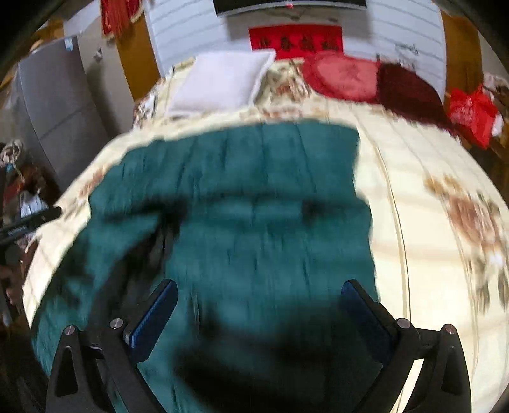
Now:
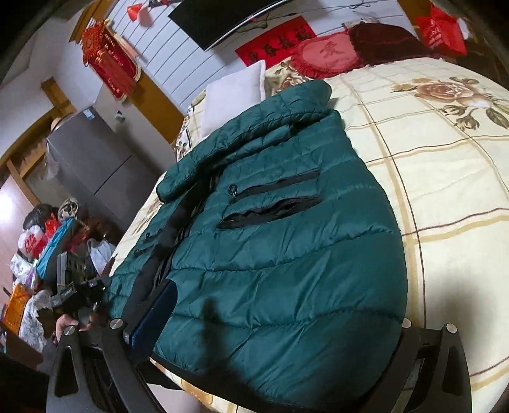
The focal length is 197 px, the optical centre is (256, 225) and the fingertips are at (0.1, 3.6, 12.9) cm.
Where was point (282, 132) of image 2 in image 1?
[289, 211]
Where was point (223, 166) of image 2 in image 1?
[181, 213]
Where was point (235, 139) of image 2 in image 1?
[212, 189]
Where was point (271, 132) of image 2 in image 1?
[271, 200]
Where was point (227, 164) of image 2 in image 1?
[188, 214]
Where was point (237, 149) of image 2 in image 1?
[210, 202]
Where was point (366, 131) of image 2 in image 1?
[395, 266]
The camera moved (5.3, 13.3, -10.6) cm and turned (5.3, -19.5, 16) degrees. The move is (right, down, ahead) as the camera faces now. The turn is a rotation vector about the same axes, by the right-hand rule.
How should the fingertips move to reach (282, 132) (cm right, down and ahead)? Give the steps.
Match in image 1: (289, 211)
Lens distortion: small
Corrected for the turn = (289, 211) rotated by (-5.3, 19.5, -16) degrees = (361, 209)
Parallax in x = 361 - 282 = 79 px
Pixels from centre = 361 - 256 = 105 px
Depth = (focal length * move right - pixels from centre * move ahead) / parallax = (197 * 5.3 - 105 * (-10.6)) / 79 = (1044.1 - (-1113)) / 79 = 2157.1 / 79 = 27.3 cm
Right of the camera ≈ 4.0 cm
Down from the camera ≈ -14.3 cm
From the fingertips = (right, down, depth) - fingertips = (4.0, -14.3, 27.3) - (0.1, 3.6, 12.9) = (3.9, -17.9, 14.4) cm
Between the fingers? no
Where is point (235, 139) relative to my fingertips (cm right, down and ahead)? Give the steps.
Match in image 1: (212, 189)
Lens distortion: too large to triangulate
Estimated depth ≈ 31.2 cm
Right of the camera ≈ -3.5 cm
Down from the camera ≈ -14.8 cm
From the fingertips = (right, down, depth) - fingertips = (-3.5, -14.8, 31.2) - (0.1, 3.6, 12.9) = (-3.6, -18.4, 18.3) cm
Between the fingers? no
